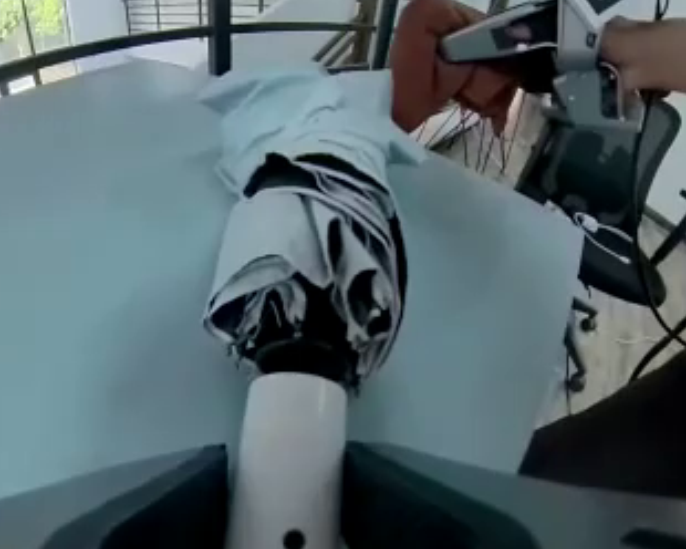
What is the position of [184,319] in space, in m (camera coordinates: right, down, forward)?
(-0.071, 0.021, 0.139)

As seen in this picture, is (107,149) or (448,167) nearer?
(107,149)

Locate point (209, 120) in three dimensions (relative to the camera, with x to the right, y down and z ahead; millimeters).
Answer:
(-137, -165, 315)

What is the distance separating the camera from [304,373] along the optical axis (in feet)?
0.32

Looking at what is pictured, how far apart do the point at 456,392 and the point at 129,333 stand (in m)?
0.15

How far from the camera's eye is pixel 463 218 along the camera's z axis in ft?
0.85

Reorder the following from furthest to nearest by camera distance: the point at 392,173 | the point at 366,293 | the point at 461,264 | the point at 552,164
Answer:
the point at 552,164, the point at 392,173, the point at 461,264, the point at 366,293

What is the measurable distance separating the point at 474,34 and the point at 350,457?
0.31 m

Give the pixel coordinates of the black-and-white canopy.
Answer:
[317, 262]

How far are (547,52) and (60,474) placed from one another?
39.1 cm

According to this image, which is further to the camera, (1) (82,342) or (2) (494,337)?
(2) (494,337)

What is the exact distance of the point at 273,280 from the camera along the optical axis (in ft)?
0.32

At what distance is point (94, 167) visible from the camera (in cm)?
22.1

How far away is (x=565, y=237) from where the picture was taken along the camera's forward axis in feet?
0.91

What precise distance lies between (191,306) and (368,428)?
9.6 centimetres

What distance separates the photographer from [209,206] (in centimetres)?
20.5

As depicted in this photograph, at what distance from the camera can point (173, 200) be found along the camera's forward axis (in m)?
0.20

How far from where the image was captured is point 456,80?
28.2cm
